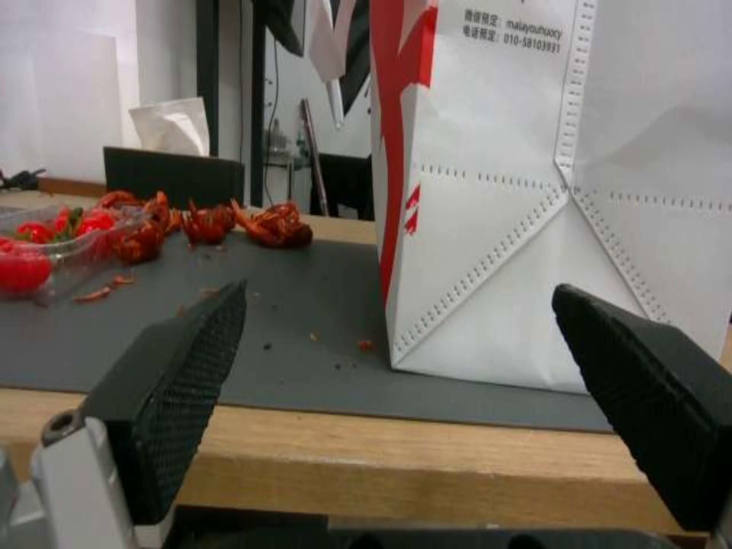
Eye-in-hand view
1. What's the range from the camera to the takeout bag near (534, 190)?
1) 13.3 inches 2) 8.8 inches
2
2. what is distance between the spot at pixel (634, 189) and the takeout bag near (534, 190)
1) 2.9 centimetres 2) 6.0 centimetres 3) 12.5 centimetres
2
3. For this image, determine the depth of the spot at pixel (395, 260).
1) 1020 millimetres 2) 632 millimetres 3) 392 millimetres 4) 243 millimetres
4
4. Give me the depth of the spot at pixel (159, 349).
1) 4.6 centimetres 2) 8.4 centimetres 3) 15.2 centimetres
2
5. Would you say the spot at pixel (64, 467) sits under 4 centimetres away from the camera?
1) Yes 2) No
2
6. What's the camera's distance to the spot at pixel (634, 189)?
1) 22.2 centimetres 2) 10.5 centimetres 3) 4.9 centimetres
1
